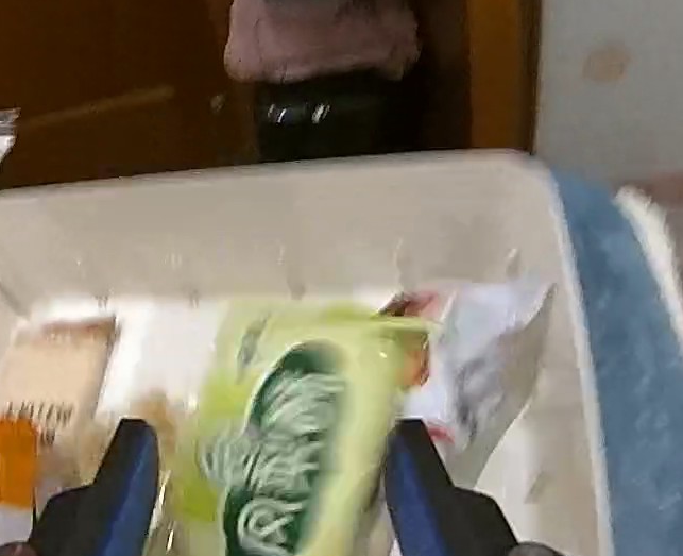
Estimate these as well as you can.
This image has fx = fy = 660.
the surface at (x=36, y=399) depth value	31.4 cm.
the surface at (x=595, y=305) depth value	32.1 cm.
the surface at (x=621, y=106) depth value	68.2 cm.
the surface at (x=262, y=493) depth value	10.7 cm.
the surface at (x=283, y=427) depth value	11.3 cm.
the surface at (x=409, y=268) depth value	33.0 cm.
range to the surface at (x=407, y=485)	9.9 cm.
